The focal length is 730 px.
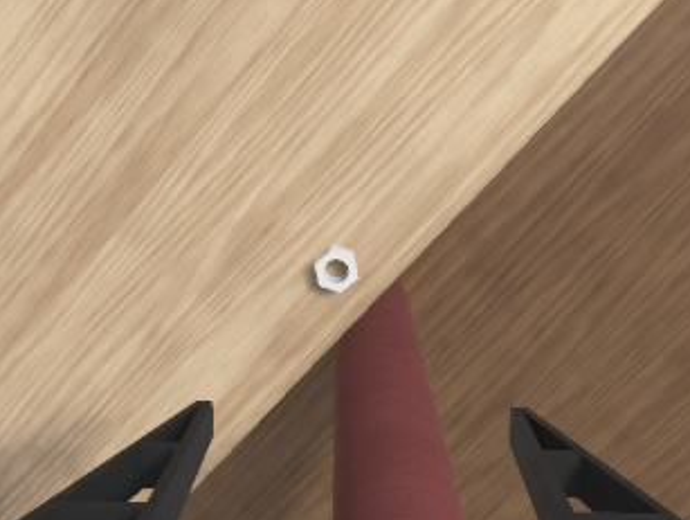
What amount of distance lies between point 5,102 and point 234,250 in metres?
0.084

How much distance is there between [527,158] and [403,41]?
65.4cm

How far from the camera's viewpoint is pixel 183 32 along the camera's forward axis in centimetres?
22.1

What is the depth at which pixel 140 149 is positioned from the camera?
231 millimetres

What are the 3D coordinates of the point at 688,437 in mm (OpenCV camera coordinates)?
(451, 232, 955)

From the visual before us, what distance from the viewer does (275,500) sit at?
977 mm

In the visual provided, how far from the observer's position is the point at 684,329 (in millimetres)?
909

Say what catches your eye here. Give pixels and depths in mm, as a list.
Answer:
- nut [327, 278]: 239 mm

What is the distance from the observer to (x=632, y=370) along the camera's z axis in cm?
92.5

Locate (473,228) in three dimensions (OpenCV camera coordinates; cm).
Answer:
(15.3, -3.8, 86.9)

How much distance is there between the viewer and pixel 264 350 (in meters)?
0.252

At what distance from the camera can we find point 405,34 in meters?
0.221

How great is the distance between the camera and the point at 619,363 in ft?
3.026
